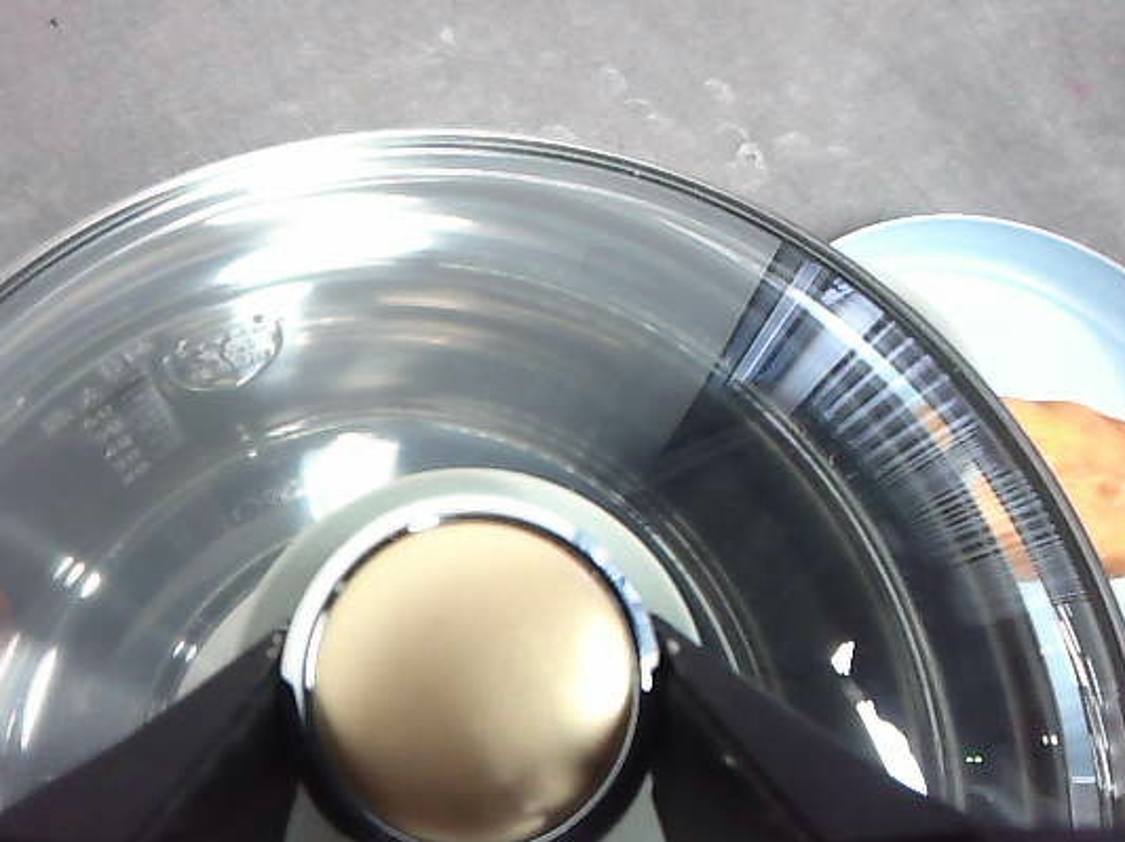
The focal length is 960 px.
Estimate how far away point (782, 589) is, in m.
0.178
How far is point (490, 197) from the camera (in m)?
0.177
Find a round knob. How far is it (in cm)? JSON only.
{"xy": [478, 661], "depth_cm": 10.4}
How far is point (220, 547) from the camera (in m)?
0.188
